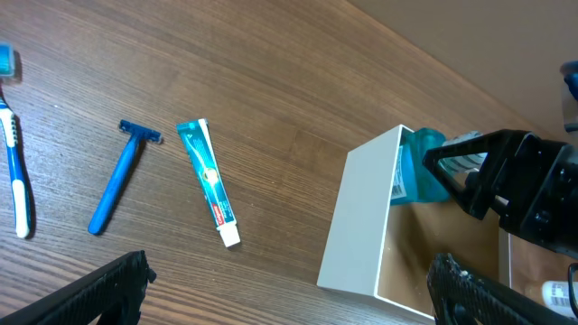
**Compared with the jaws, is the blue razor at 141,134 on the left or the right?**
Left

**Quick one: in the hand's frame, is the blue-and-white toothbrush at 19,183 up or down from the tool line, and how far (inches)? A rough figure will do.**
Down 2 inches

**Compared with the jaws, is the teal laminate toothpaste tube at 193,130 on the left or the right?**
Left

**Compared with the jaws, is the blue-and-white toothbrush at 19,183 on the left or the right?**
Left

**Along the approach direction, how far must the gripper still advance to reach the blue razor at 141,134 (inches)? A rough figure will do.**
8 inches

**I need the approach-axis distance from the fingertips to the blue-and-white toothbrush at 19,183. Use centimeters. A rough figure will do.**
14 centimeters

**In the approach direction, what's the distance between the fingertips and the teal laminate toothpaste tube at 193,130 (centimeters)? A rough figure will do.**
24 centimeters

